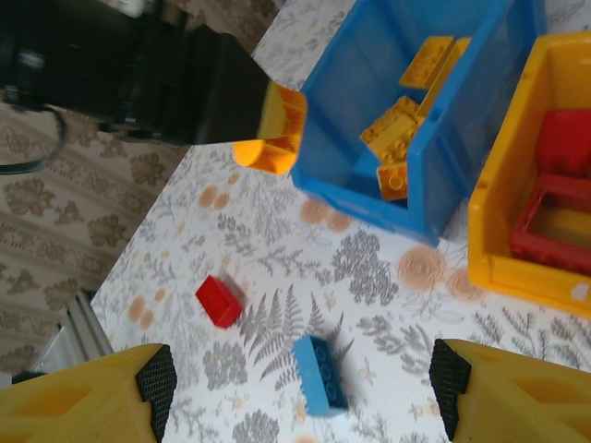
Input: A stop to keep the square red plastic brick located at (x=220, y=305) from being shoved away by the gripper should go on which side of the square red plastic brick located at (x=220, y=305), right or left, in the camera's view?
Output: left
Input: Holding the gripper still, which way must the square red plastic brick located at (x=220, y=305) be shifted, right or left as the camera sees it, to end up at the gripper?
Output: right
